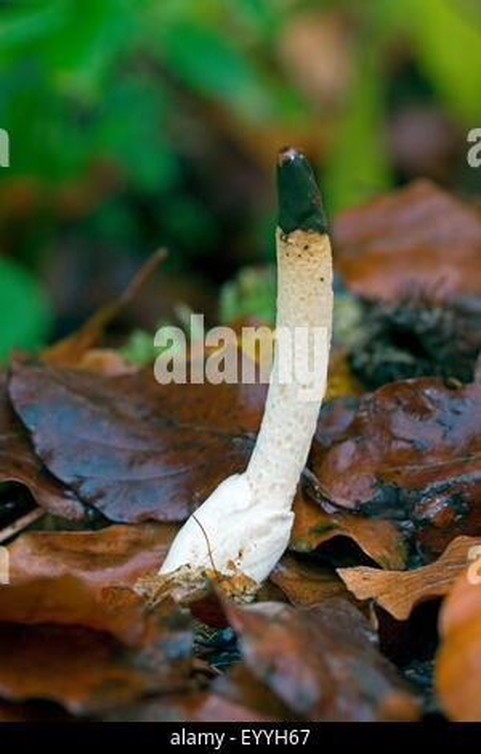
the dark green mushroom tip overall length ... 2.1 cm
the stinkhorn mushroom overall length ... 10.7 cm
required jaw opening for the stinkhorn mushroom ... 1.3 cm
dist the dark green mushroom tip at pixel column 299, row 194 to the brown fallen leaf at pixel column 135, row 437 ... 9.4 cm
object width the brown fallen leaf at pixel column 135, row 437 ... 4.3 cm
